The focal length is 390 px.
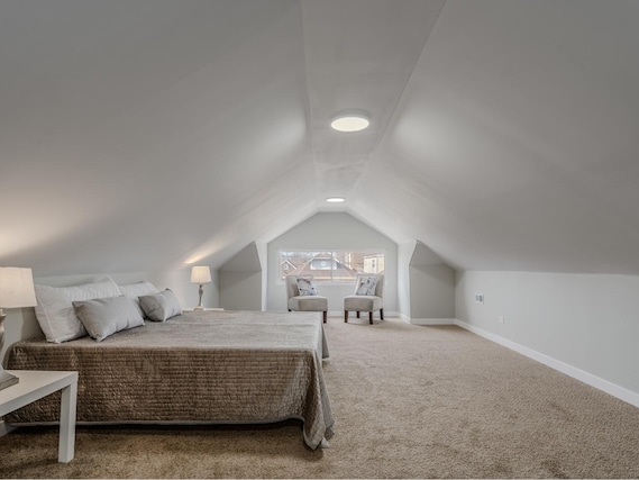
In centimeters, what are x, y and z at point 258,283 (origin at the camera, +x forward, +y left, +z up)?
(713, 113, -81)

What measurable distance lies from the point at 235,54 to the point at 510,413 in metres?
2.87

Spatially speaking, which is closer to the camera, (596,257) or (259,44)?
(259,44)

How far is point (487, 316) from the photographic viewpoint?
217 inches

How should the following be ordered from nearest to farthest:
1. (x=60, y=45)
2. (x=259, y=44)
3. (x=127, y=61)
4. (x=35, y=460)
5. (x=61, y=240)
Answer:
(x=60, y=45), (x=127, y=61), (x=259, y=44), (x=35, y=460), (x=61, y=240)

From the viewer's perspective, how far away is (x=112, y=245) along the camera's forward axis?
2.96 m

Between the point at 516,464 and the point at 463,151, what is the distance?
189cm

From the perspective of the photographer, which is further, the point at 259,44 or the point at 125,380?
the point at 125,380

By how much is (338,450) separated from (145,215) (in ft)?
6.64

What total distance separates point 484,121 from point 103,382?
8.94 feet

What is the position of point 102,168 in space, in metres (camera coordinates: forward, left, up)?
(1.87, 1.07, 0.35)

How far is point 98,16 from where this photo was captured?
111 centimetres

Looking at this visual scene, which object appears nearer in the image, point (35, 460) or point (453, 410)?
point (35, 460)

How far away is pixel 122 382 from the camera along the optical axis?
231 cm

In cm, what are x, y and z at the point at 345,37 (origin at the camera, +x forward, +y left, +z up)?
(179, -12, 93)

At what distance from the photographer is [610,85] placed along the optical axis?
1547mm

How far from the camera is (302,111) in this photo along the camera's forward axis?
260 cm

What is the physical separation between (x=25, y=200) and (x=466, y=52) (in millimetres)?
2157

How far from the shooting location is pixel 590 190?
2.26m

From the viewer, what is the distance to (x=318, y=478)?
1.91 meters

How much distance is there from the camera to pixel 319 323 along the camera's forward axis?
140 inches

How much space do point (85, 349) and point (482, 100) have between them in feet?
8.84

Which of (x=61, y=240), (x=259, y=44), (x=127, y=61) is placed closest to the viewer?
(x=127, y=61)
